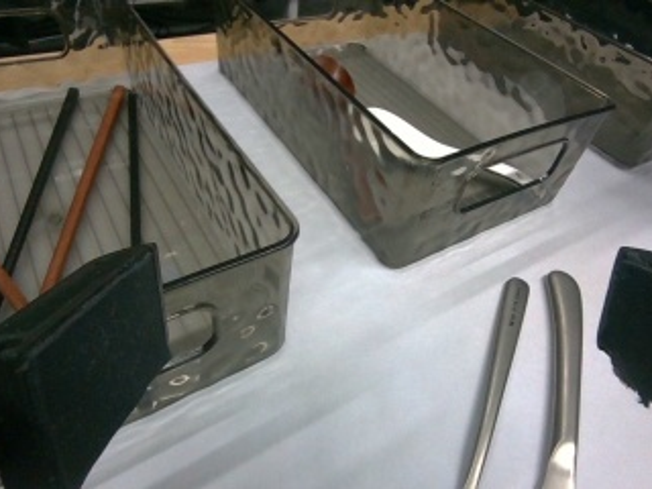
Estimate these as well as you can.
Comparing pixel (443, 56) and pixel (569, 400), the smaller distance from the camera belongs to pixel (569, 400).
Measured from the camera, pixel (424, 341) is 22 centimetres away.
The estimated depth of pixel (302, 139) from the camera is 29 centimetres.
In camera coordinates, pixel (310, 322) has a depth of 22 centimetres.
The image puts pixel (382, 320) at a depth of 23 centimetres.
